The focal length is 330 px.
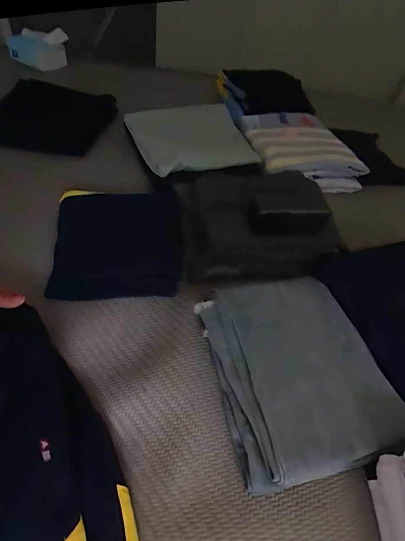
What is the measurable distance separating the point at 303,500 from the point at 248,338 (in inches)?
7.70

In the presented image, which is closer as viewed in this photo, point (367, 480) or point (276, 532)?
point (276, 532)

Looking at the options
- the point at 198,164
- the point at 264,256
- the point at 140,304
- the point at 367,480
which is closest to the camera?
the point at 367,480

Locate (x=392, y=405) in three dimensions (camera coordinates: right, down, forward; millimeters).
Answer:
(249, 178, 434)

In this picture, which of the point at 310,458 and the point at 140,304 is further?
the point at 140,304

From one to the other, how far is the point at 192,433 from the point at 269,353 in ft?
0.467

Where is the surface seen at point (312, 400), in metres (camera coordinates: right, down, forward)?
(0.141, 0.166, 0.424)

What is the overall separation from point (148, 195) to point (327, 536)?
0.563 m

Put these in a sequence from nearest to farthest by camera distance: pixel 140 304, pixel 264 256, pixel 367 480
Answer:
pixel 367 480 < pixel 140 304 < pixel 264 256

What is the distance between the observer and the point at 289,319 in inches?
18.67

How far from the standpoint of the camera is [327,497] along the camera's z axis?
0.383 meters

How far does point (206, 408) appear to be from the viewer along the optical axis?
0.429 meters

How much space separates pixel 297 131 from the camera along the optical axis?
83.5cm

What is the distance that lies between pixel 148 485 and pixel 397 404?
0.332 m

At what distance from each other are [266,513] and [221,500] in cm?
5.0

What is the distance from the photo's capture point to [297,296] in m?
0.491

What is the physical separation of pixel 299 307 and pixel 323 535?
266 millimetres

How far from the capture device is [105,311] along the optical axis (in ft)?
1.653

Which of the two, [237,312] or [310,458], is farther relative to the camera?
[237,312]

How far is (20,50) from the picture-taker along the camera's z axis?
1.092m

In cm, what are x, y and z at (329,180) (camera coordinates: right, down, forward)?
(29.5, -20.8, 76.3)

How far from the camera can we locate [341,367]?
454 millimetres

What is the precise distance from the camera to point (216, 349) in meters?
0.452
